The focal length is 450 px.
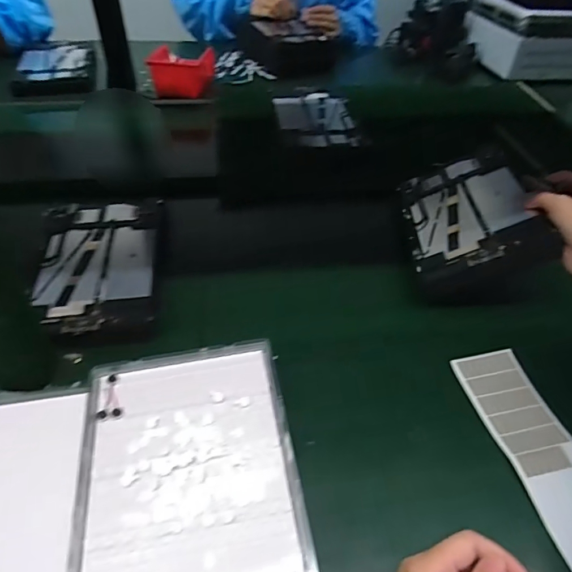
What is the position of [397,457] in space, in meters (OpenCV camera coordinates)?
(0.099, 0.152, 0.399)

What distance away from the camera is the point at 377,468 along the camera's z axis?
39.0 centimetres

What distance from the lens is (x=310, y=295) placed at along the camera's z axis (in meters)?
0.560

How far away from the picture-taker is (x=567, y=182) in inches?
20.46

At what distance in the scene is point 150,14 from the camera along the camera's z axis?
123.6cm

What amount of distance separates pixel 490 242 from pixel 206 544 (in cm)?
41.7

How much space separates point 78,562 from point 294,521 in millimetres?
154

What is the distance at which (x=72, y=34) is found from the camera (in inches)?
47.93

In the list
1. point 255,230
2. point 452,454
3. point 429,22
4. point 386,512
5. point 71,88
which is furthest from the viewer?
point 429,22

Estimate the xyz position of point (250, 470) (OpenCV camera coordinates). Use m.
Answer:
(-0.029, 0.148, 0.361)

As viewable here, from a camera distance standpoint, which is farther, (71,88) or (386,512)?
(71,88)

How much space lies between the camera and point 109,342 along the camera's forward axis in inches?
18.80

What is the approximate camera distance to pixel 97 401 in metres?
0.400

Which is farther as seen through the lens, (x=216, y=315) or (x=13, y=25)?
(x=13, y=25)

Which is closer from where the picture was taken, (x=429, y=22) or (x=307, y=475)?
(x=307, y=475)

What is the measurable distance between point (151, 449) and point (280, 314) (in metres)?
0.228

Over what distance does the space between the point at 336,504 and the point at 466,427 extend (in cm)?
15.2

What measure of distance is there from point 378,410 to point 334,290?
0.560ft

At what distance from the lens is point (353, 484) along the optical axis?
381 mm

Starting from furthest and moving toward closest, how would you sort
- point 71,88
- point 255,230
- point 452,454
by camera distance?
1. point 71,88
2. point 255,230
3. point 452,454

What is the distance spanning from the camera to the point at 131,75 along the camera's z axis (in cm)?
93.3

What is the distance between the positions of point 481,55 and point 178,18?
822mm

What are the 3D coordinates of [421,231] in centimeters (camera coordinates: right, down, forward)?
(18.0, -7.3, 59.8)
